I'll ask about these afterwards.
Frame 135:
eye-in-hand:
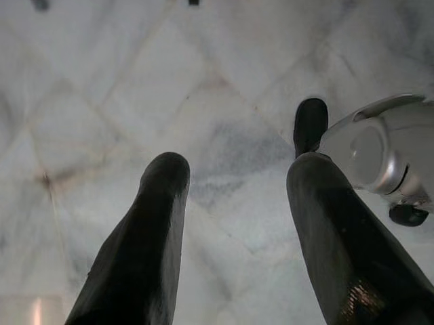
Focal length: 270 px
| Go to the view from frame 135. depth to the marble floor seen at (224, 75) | 0.570 m |
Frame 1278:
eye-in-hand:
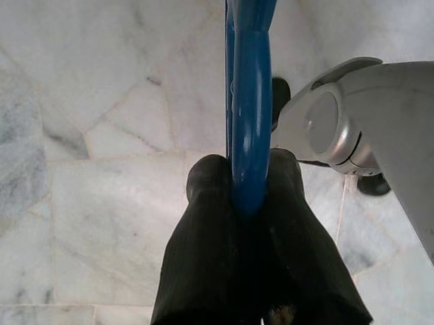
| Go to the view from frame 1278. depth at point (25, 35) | 0.571 m |
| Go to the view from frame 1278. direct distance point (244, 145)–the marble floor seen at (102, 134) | 0.608 m |
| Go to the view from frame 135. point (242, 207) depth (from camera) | 0.615 m |
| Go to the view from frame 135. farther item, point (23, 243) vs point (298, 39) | point (23, 243) |
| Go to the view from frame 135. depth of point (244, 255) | 0.634 m |
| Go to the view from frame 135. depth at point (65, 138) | 0.624 m |
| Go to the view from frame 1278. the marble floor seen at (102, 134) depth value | 0.611 m |
